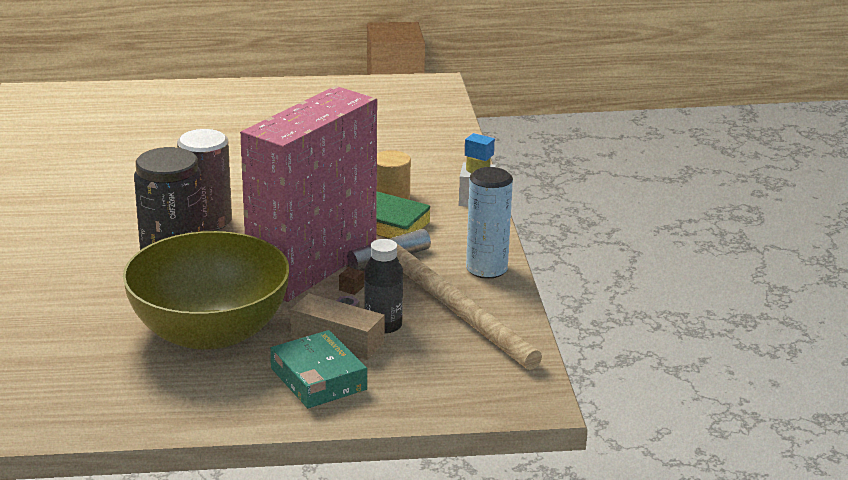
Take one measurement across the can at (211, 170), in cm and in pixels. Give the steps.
True size ≈ 13.0 cm
Edges: (198, 129), (228, 223)
Apparent size = √((228 - 198)² + (223 - 129)²) = 99 px
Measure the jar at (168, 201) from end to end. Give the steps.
True size ≈ 11.2 cm
Edges: (164, 147), (172, 235)
Apparent size = √((172 - 164)² + (235 - 147)²) = 88 px
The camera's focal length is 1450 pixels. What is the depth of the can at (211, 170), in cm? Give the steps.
Depth = focal length · true size / apparent size = 1450 · 13.0 / 99 = 190.4 cm
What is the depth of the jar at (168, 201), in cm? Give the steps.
Depth = focal length · true size / apparent size = 1450 · 11.2 / 88 = 184.5 cm
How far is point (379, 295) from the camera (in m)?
1.679
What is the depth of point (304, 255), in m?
1.760
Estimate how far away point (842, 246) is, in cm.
389.6
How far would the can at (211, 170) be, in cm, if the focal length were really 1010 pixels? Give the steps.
Depth = focal length · true size / apparent size = 1010 · 13.0 / 99 = 132.6 cm
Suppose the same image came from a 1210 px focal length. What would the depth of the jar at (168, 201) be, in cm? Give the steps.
Depth = focal length · true size / apparent size = 1210 · 11.2 / 88 = 154.0 cm
